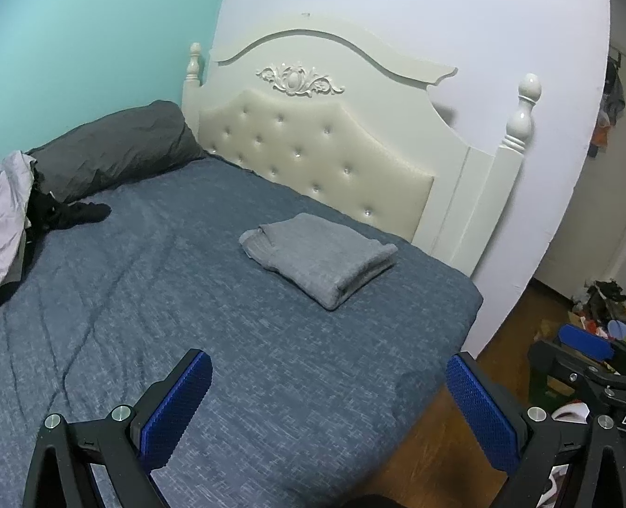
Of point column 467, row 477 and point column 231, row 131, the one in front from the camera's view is point column 467, row 477.
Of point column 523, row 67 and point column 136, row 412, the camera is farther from point column 523, row 67.
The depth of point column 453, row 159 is 24.3 inches.
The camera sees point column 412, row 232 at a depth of 29.8 inches.
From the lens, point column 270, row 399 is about 14.4 inches away.
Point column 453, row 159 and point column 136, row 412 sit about 28.9 inches from each other.
